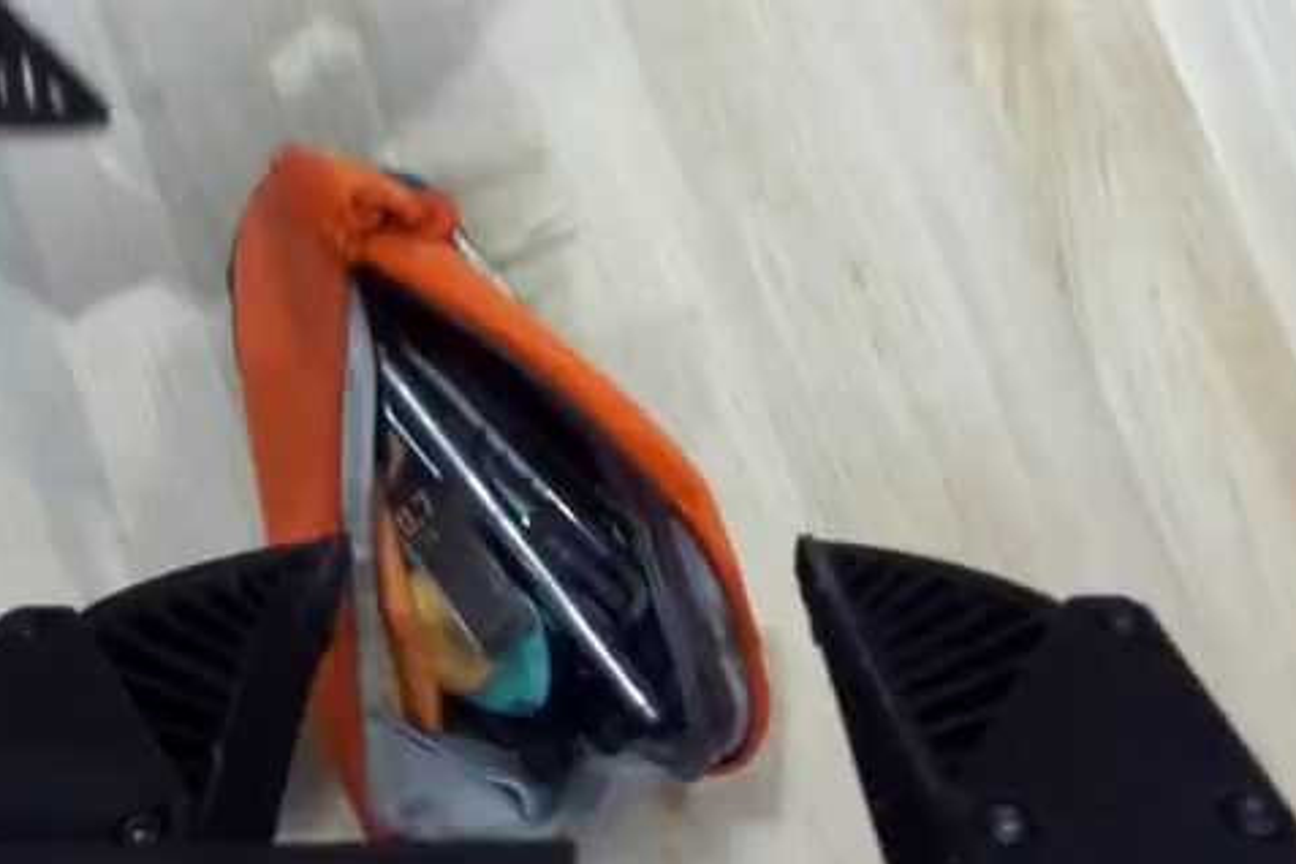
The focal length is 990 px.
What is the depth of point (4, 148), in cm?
34.0
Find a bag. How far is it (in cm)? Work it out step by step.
Position in the image: (525, 487)
Edge pixels: (405, 181), (573, 814)
Size in the image = sqrt((573 - 405)^2 + (814 - 181)^2) = 655 px
Actual size ≈ 20.5 cm
Distance = focal length * actual size / size in the image = 990 * 20.5 / 655 = 31.0 cm
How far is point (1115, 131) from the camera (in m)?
0.42
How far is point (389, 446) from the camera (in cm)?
30.6
